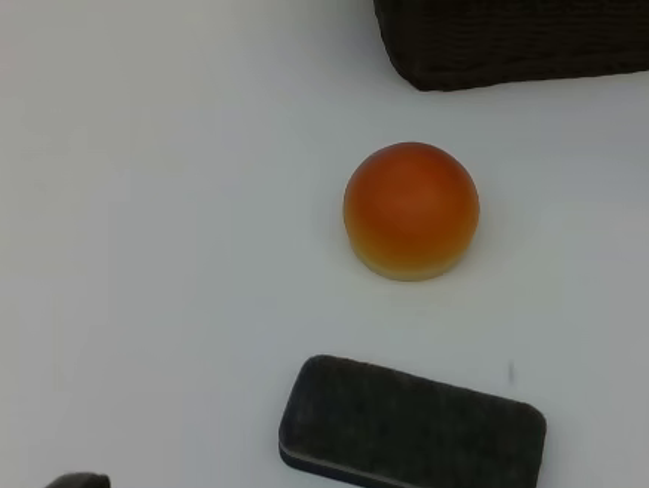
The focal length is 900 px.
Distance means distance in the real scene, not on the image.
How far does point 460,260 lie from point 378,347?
0.165ft

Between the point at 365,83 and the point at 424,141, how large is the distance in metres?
0.044

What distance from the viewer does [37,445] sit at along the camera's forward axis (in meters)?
0.317

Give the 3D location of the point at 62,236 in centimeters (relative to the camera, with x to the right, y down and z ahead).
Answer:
(-10.4, -0.3, 36.8)

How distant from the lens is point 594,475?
29.8cm

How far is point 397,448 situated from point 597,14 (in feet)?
0.632

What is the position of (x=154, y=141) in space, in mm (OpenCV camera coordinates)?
(-72, -44, 393)

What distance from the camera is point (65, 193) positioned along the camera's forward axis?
38.0cm

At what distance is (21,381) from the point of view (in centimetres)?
33.1

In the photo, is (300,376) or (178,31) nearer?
(300,376)

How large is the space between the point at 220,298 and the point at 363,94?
118 millimetres

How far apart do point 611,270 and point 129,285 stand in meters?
0.187

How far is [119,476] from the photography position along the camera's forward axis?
304 mm

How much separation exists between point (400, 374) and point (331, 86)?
0.506 feet

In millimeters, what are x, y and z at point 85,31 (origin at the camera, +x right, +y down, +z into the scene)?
(-111, -98, 433)

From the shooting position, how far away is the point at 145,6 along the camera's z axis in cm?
44.0

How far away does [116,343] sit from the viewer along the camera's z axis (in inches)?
13.35

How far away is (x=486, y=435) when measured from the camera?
28.9cm

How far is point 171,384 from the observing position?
0.328 metres
